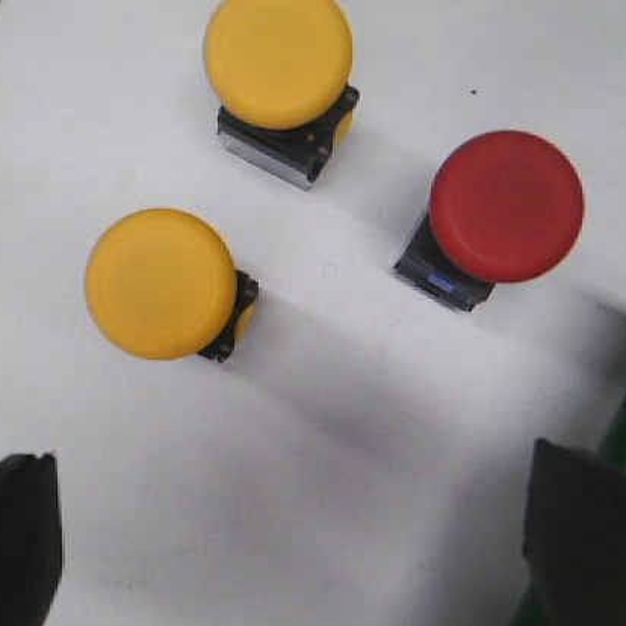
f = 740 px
Question: What does the red button at pixel (505, 197) measure across? No need to be exact. Spell it out.
Answer: thirty-eight millimetres

